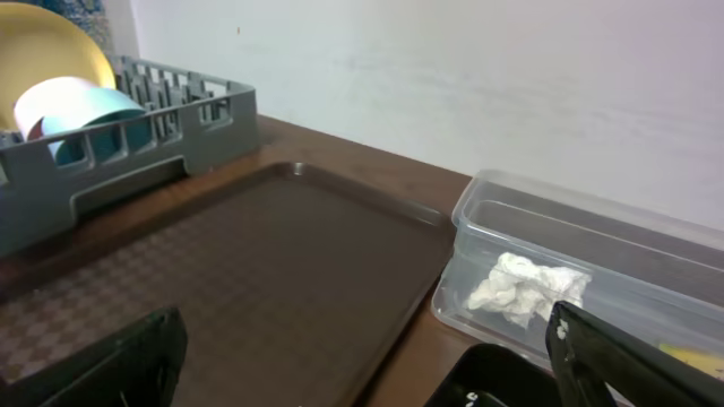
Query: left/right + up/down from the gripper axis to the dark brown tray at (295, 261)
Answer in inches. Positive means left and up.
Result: [2.6, -5.6]
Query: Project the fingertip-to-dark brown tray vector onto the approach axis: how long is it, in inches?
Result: 9.7
